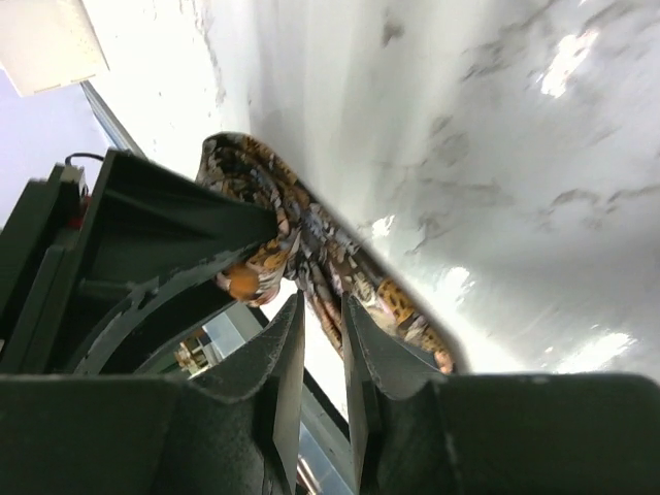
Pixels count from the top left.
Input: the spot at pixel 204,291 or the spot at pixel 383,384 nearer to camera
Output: The closer one is the spot at pixel 383,384.
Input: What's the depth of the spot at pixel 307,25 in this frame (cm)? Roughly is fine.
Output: Depth: 13 centimeters.
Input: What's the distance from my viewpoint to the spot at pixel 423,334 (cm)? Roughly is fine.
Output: Maybe 15 centimeters.
